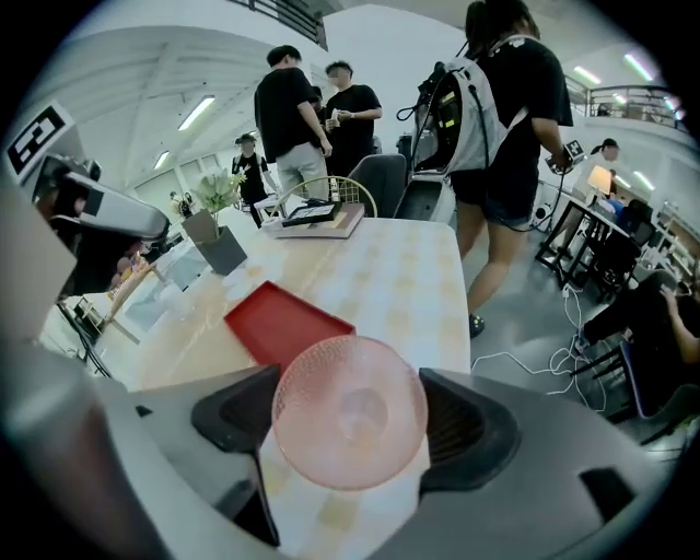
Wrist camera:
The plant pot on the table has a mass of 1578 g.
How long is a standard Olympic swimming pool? 50 metres
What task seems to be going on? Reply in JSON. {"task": "moving a piece of pink glassware with a gripper", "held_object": "pink textured glassware", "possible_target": "red tray"}
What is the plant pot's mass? The plant pot's mass is 1578 g.
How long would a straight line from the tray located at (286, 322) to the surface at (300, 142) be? 1.209 meters
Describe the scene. A gripper holds a round, translucent pink piece of textured glassware above a table with a checkered cloth. A red tray, a potted plant and a small stack of flat items are also on the table. Several people stand or sit around the large, bright room, one of them wearing a backpack.
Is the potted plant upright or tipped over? Upright
